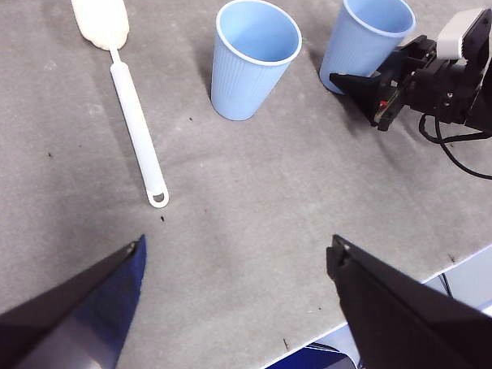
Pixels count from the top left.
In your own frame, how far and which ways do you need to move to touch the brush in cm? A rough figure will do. Left: 11 cm, up: 1 cm and forward: 27 cm
